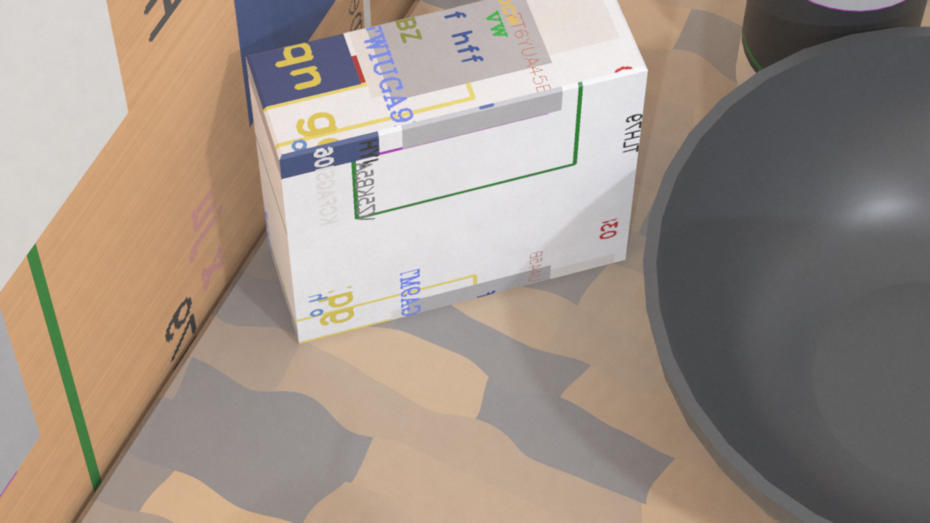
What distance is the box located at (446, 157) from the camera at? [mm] Roughly 514 millimeters.
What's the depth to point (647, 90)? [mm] I'd say 605 millimeters.
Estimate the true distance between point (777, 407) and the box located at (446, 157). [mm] That's roughly 103 millimeters.
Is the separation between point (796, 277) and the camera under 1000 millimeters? Yes.
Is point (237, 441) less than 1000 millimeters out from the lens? Yes.
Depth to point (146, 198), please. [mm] 506 millimeters.
